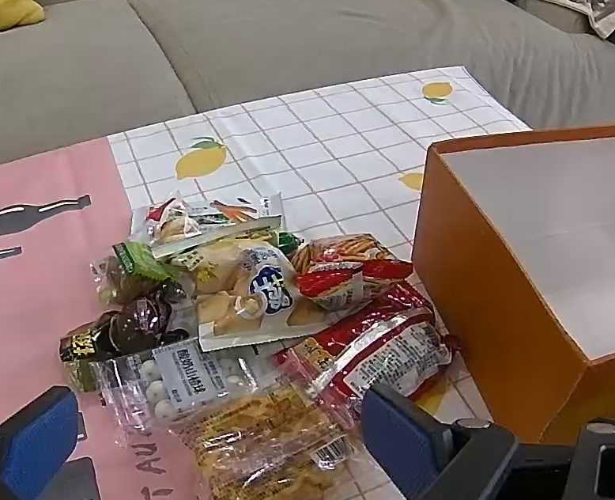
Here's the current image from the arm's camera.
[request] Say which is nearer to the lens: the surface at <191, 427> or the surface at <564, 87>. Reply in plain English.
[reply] It looks like the surface at <191, 427> is nearer.
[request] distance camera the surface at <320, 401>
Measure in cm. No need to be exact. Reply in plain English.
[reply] The surface at <320, 401> sits about 36 centimeters away.
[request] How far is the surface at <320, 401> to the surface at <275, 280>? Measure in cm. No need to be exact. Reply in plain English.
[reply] Around 9 centimeters.
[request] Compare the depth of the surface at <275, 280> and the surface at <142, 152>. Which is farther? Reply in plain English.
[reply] The farther one is the surface at <142, 152>.
